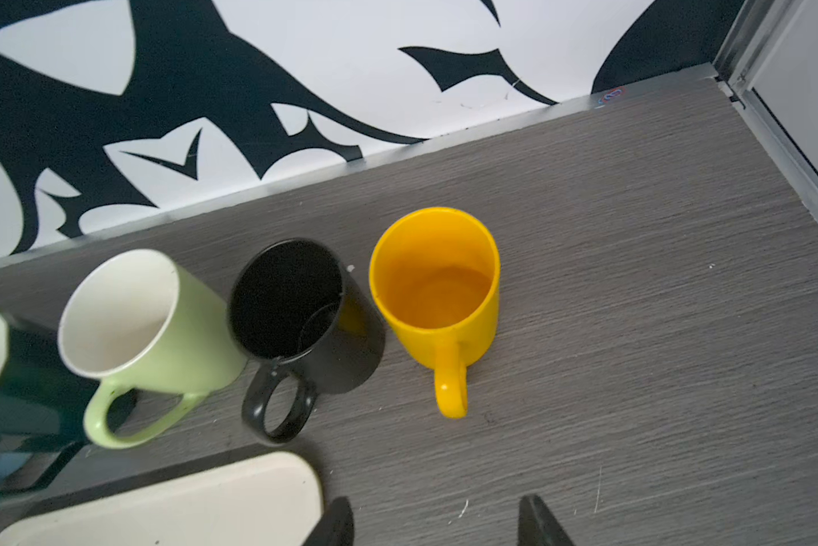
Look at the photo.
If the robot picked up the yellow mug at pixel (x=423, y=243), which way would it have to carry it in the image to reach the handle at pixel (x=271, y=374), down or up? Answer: down
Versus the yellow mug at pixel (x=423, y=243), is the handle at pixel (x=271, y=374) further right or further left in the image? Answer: left
